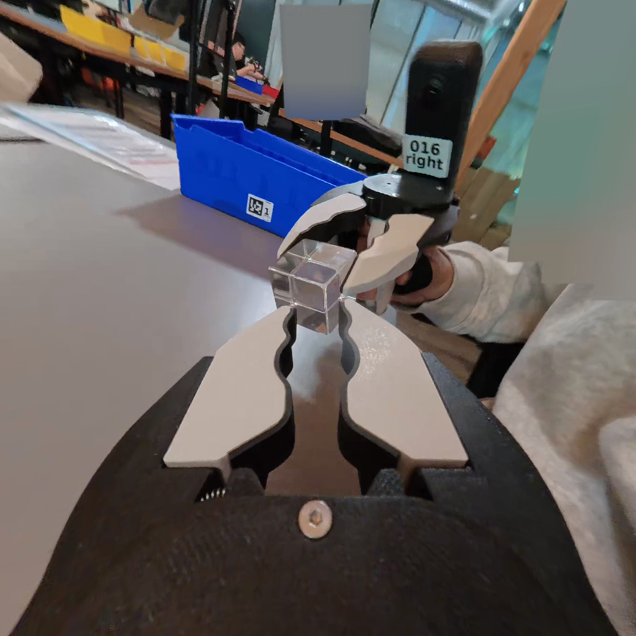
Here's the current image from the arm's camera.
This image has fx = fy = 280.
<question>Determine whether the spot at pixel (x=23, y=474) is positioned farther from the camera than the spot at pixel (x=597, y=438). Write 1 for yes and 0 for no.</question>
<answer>0</answer>
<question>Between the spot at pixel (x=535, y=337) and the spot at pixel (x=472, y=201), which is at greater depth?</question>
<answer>The spot at pixel (x=472, y=201)</answer>
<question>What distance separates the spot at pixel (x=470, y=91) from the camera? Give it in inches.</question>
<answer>Approx. 7.2 inches</answer>
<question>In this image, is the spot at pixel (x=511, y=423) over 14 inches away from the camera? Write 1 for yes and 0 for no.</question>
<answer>0</answer>
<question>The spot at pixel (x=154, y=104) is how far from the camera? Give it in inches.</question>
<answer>Approx. 176.8 inches</answer>
